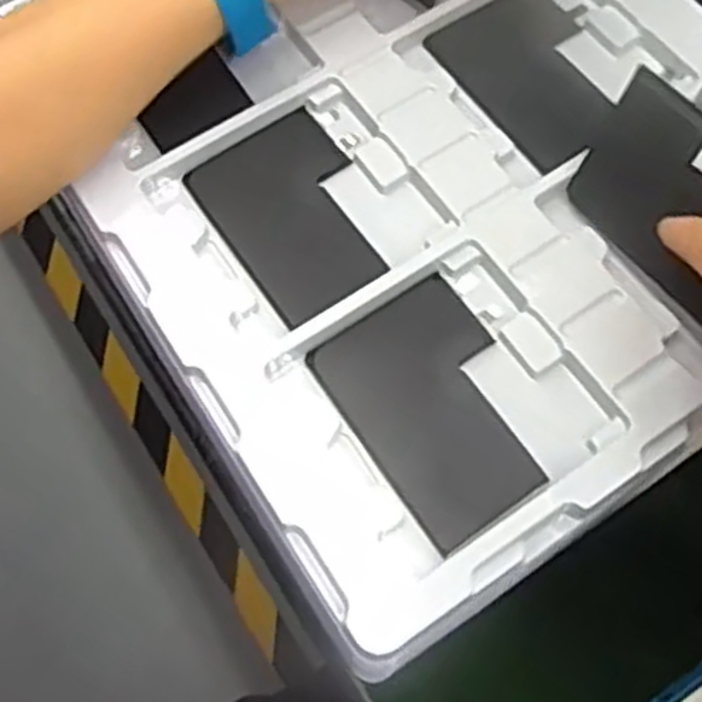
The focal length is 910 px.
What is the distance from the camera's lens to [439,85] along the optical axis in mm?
394

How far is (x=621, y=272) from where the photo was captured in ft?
1.193

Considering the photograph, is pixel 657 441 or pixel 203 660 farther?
pixel 203 660

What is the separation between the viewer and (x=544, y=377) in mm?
351

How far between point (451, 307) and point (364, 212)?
0.054m

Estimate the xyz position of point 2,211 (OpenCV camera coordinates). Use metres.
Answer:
(-0.137, -0.055, 0.350)

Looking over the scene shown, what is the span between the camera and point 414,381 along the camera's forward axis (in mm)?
353

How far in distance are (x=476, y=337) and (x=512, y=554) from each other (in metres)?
0.082

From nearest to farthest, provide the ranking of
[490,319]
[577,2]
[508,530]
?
[508,530], [490,319], [577,2]

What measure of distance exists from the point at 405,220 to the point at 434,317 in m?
0.043

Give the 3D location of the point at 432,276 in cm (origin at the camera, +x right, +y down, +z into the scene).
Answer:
(3.3, -3.0, 36.7)

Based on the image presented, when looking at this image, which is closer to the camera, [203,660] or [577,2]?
[577,2]

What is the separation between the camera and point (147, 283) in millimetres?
355

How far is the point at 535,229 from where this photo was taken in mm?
365

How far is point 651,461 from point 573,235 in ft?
0.302

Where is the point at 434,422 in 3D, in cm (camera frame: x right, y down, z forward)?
(3.1, 2.6, 34.6)

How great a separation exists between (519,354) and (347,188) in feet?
0.329

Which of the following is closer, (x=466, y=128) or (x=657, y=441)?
(x=657, y=441)

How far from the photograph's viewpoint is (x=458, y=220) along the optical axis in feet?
1.206

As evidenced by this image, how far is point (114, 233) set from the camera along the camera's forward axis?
0.368m

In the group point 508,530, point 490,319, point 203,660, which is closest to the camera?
point 508,530

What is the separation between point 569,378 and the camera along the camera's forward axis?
349 millimetres

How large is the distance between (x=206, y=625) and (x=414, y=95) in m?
0.816
